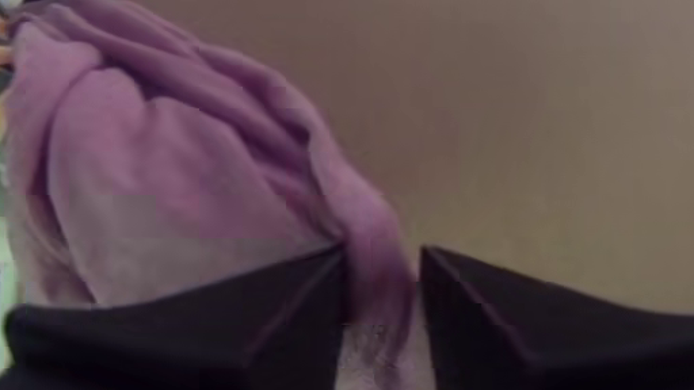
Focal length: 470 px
**Question:** How far from the camera would you say pixel (678, 230) is?
**Answer:** 247 mm from the camera.

**Question:** Guess how far pixel (613, 98) is from the lens.
**Answer:** 267 mm.

**Question:** Pixel (346, 39) — depth?
**Answer:** I'd say 274 mm.

**Question:** How far is pixel (278, 248) from where the picture was taken?
**Answer:** 119 mm or so.

**Question:** Need depth of pixel (658, 155) from the camera.
**Answer:** Close to 258 mm.

**Question:** For this image, determine the depth of pixel (548, 133).
**Answer:** I'd say 261 mm.

